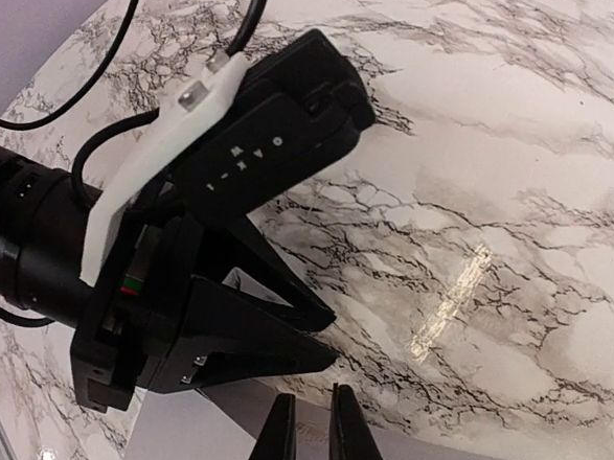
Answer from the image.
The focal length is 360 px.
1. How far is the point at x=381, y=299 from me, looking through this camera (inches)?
7.0 in.
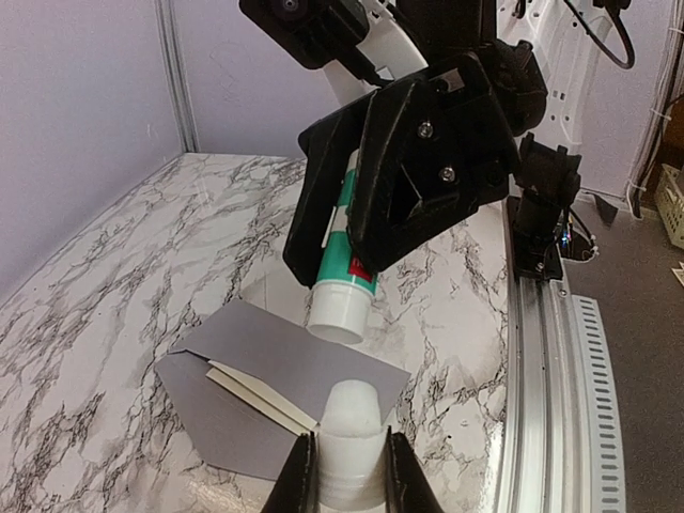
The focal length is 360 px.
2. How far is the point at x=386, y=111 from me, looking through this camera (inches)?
5.0 in.
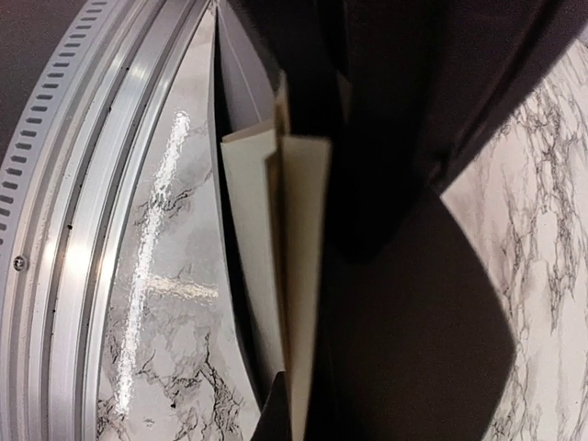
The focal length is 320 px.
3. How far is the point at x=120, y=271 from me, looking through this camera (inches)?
7.0 in.
